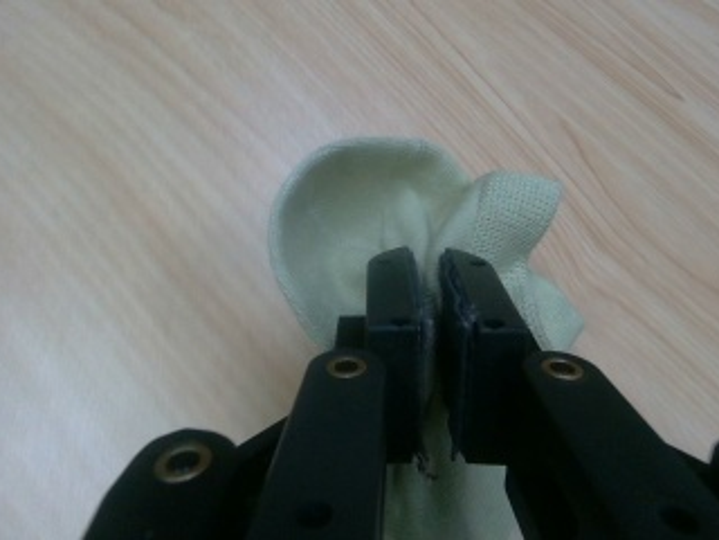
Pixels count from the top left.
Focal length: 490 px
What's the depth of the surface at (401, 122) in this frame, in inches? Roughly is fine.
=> 7
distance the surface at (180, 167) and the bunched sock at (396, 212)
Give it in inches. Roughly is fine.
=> 3
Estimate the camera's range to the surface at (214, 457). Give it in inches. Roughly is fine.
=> 2
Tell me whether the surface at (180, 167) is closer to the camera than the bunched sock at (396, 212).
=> no
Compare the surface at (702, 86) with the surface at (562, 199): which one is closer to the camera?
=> surface at (562, 199)
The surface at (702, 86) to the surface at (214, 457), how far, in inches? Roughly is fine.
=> 10
